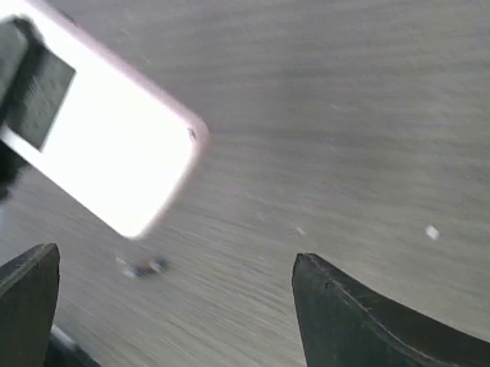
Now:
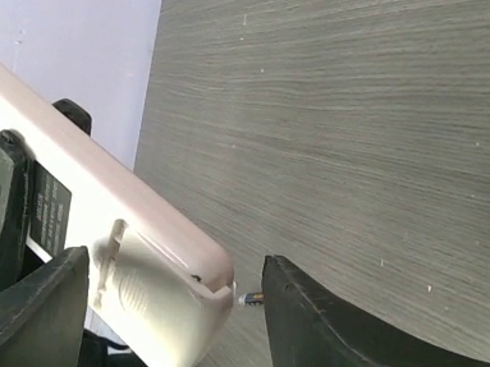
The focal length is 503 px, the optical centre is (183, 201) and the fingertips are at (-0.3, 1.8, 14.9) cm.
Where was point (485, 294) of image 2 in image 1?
[343, 227]
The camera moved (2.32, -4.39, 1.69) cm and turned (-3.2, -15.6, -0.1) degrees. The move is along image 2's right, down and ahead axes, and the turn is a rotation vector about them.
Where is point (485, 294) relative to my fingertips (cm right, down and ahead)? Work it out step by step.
In image 1: (343, 227)
Lens distortion: small
Without the rotation = (343, 227) rotated by (3.2, 15.6, 0.1) degrees = (512, 201)
Parallax in y = 201 - 294 = -93 px
Pixels from centre = 201 - 201 = 0 px
Depth = (focal length * move down - pixels from centre * move ahead) / parallax = (503 * (-4.39) - 0 * 1.69) / (-93) = (-2208.17 - 0) / (-93) = -2208.17 / (-93) = 23.7 cm
Right of the camera ≈ 14.4 cm
Down from the camera ≈ 4.5 cm
Offset = (right, down, depth) - fingertips = (14.4, 4.5, 23.7) - (-0.3, 1.8, 14.9) = (14.7, 2.7, 8.8) cm
If I closed now, would that point be between the fingertips? no
